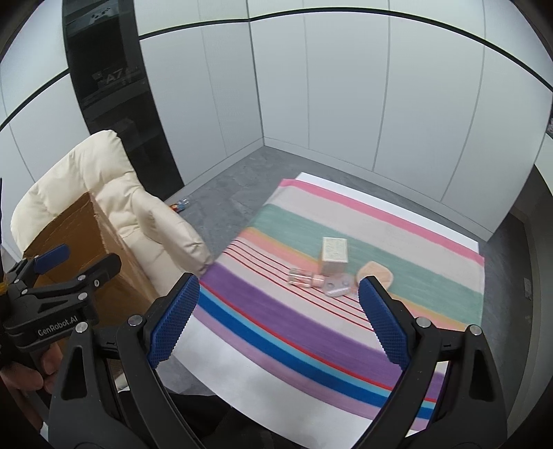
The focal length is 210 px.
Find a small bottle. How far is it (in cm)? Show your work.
Pixel: (300, 278)
Edges: (288, 274), (323, 284)
Span in the image = sqrt((323 - 288)**2 + (284 - 274)**2) = 36 px
Actual span ~ 6.3 cm
Depth = focal length * actual span / span in the image = 210 * 6.3 / 36 = 36.8 cm
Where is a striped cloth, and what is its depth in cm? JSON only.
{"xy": [317, 342], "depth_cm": 29.1}
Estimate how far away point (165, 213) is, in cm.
41.7
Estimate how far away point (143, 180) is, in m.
1.013
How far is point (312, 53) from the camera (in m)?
0.924
